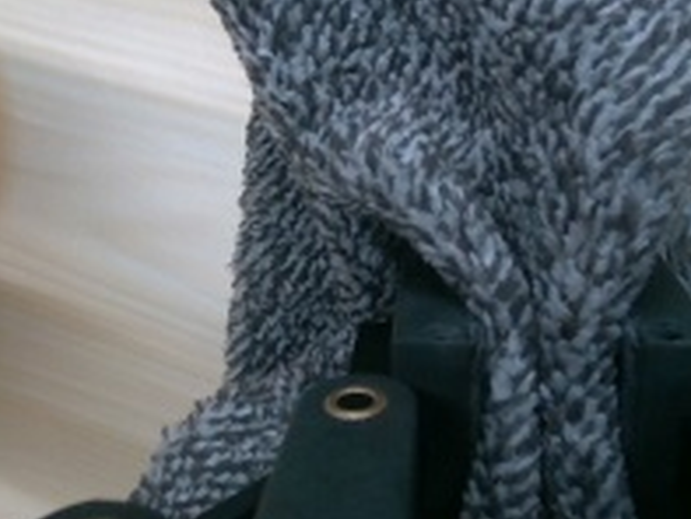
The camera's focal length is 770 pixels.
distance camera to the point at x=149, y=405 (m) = 0.220
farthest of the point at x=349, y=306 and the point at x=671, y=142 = point at x=349, y=306
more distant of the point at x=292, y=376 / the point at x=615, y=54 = point at x=292, y=376
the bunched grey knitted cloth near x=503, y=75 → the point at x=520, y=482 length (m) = 0.041
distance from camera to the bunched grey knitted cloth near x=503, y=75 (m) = 0.077
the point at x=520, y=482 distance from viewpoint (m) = 0.075
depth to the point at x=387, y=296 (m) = 0.091
